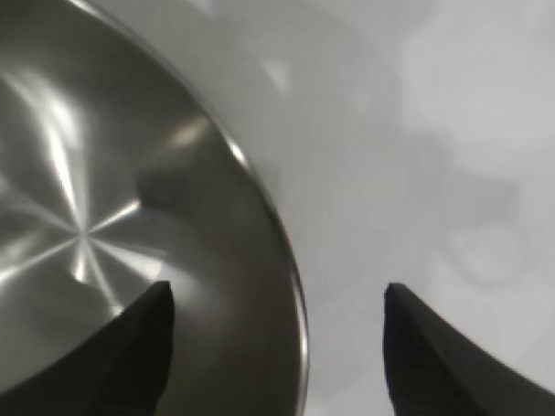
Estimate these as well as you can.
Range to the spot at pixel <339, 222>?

22.2 cm.

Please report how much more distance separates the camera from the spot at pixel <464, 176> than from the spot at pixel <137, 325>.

11.4 cm.

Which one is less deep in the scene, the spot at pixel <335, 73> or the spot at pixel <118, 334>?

The spot at pixel <118, 334>.

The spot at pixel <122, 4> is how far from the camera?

20.8 cm.

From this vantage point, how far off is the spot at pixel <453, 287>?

22.4 cm.

